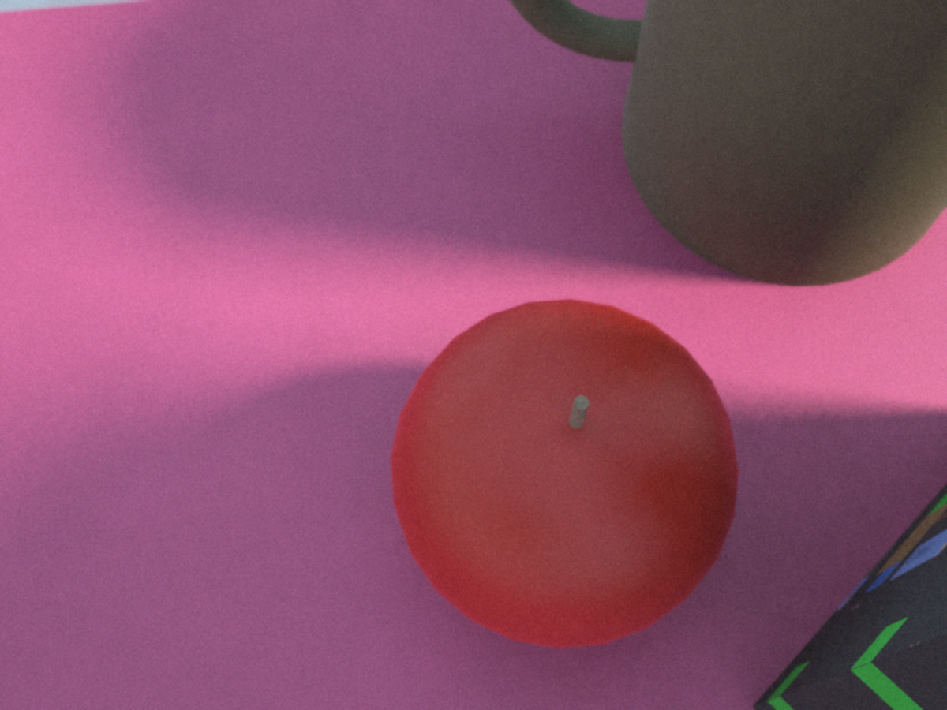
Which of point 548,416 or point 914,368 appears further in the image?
point 914,368

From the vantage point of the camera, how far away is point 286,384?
27.3 centimetres

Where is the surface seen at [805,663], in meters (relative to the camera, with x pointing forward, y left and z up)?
(0.229, -0.065, -0.060)

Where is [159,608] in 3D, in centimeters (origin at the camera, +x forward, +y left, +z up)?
(25.4, 6.8, -5.5)

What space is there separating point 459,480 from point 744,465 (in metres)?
0.087

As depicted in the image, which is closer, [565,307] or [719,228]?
[565,307]

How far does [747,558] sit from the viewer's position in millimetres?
259

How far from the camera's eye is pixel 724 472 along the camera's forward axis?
8.45 inches

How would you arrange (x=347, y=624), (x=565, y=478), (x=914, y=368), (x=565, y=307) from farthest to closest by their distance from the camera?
(x=914, y=368), (x=347, y=624), (x=565, y=307), (x=565, y=478)

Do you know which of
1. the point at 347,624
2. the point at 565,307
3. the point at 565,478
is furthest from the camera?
the point at 347,624

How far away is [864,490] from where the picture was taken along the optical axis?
0.867 feet

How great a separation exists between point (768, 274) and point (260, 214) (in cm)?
12.3

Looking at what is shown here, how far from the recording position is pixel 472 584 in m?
0.211

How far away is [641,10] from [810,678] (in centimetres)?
18.1

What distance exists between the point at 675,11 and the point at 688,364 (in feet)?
0.230

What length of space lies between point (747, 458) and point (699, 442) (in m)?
0.062

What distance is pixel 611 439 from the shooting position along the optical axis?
203mm

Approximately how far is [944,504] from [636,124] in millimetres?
109

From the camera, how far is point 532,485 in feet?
0.662

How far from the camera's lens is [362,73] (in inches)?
11.97

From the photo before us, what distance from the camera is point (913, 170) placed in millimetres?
233

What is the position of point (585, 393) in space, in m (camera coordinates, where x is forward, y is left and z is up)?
(0.206, -0.020, -0.007)

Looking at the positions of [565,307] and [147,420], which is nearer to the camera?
[565,307]
